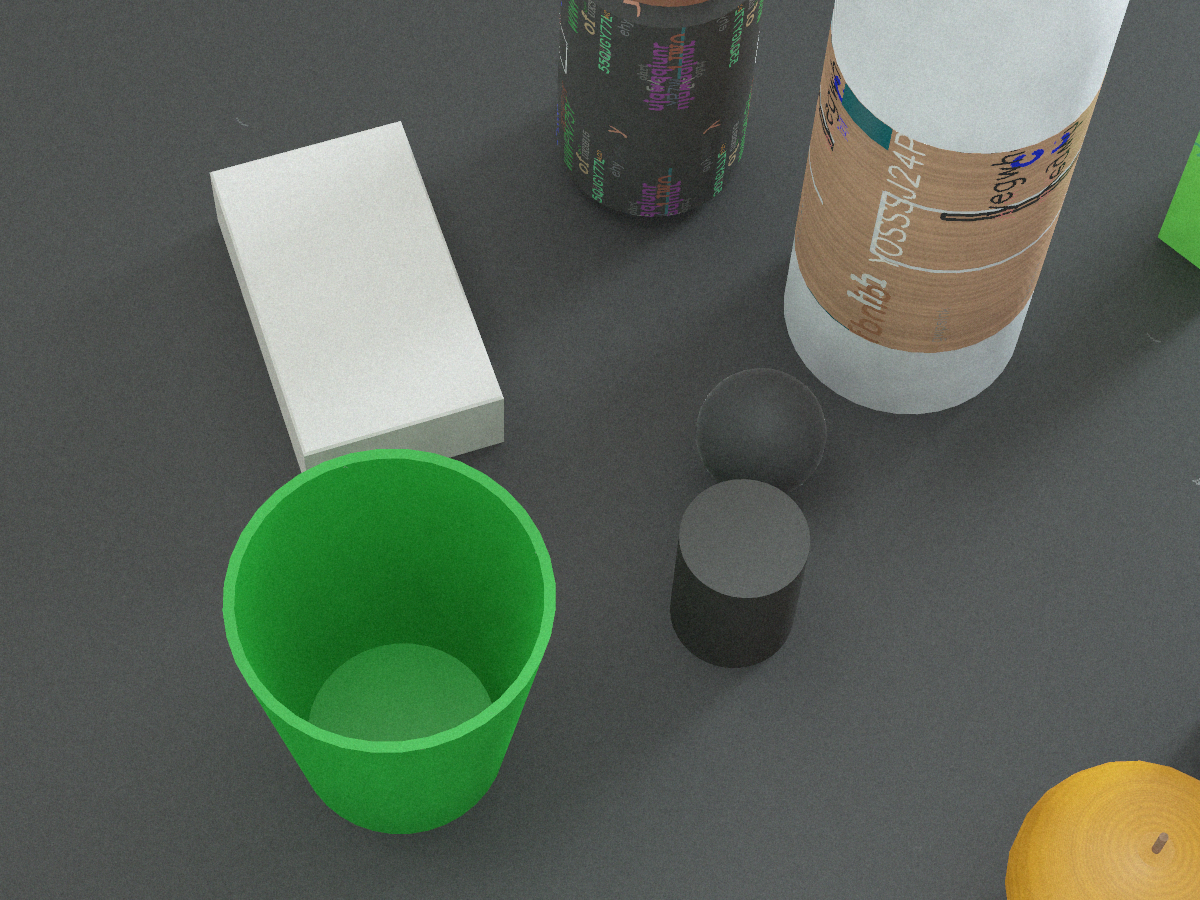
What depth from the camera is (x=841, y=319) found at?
85.5cm

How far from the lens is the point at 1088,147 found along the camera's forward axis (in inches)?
36.87

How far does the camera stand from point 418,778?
2.486ft

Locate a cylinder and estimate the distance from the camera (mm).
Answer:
(738, 572), 806 mm

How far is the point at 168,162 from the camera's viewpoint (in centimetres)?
92.4

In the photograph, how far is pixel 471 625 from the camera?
82.2 centimetres

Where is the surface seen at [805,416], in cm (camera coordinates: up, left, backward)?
(1.0, -6.1, -84.8)

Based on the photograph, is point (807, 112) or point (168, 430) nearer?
point (168, 430)

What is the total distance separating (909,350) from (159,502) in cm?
23.3

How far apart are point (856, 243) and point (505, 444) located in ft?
0.44

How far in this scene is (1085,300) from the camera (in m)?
0.91

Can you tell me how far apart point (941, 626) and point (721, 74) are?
0.18m

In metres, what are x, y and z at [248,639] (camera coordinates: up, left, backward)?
(-0.051, 0.094, -0.757)

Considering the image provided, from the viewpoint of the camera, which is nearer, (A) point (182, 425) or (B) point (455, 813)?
(B) point (455, 813)

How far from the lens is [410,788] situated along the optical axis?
767 mm

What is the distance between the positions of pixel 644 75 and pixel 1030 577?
193 millimetres

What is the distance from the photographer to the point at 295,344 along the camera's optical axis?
860mm

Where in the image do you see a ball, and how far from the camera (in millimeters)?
[761,429], 842 millimeters

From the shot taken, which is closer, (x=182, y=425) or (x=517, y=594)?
(x=517, y=594)
